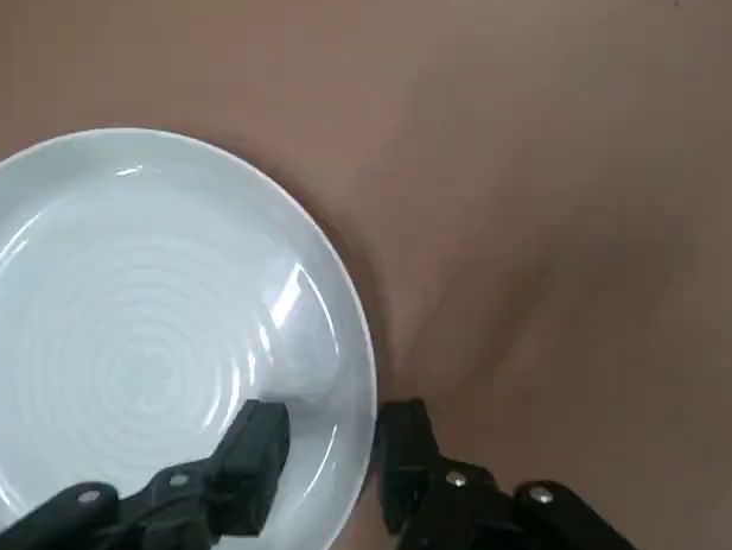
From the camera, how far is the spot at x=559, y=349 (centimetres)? The camera is 16.6 centimetres from the spot at x=559, y=349.
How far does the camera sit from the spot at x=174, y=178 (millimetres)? I'd say 174 millimetres.
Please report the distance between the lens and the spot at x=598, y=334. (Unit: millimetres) Maybe 164 millimetres.
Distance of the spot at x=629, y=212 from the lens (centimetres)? 16.3 centimetres, roughly.
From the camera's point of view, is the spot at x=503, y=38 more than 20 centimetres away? Nope
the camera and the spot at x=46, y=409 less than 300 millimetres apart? Yep
